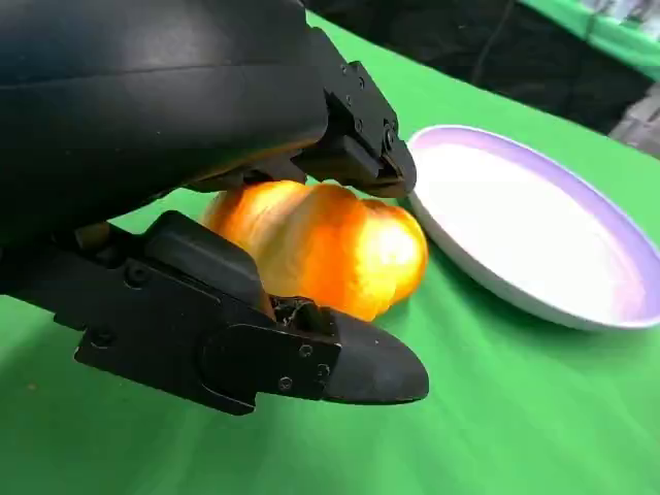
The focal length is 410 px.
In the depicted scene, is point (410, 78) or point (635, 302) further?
point (410, 78)

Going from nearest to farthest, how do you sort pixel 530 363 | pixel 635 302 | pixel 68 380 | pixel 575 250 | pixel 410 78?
pixel 68 380, pixel 530 363, pixel 635 302, pixel 575 250, pixel 410 78

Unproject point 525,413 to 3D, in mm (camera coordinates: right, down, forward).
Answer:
(87, 75, 184)

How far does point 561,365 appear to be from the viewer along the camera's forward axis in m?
0.213

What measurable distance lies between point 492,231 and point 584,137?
333mm

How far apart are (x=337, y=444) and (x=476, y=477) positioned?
2.25 inches

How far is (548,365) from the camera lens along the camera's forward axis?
0.689ft

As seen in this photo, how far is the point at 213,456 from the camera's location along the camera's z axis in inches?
5.21

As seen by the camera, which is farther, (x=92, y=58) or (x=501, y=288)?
(x=501, y=288)

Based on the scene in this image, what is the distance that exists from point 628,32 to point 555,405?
37.01 inches

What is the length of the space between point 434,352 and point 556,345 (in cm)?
8.0

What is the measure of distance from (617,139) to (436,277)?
0.991 metres

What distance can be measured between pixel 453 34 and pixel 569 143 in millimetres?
503

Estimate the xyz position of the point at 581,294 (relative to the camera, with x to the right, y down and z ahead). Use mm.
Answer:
(157, 29, 258)

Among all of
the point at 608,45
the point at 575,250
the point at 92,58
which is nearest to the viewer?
the point at 92,58

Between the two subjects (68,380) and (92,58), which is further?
(68,380)

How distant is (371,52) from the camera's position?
18.74 inches

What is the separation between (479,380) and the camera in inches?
7.44

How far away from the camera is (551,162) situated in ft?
1.117

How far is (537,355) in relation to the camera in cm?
21.3

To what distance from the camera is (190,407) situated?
14.1cm

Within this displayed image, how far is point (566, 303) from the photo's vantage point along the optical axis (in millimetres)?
248

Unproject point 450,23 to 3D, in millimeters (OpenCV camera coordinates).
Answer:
(237, -471, 836)
